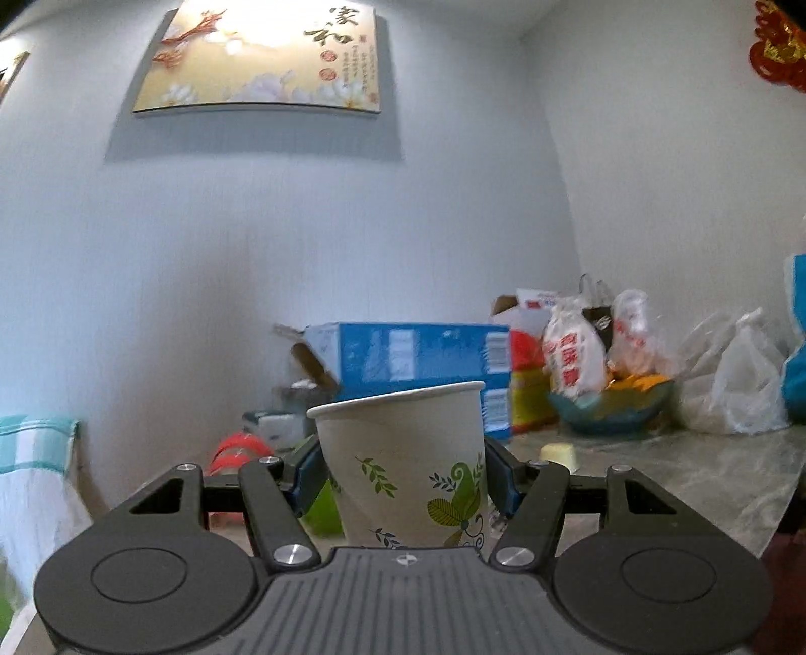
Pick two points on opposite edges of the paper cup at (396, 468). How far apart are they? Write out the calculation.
True size ≈ 5.1 cm
Opposite edges: (331, 471), (484, 466)
Apparent size = √((484 - 331)² + (471 - 466)²) = 153 px
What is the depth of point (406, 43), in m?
0.920
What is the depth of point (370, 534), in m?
0.113
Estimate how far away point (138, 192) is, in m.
0.636
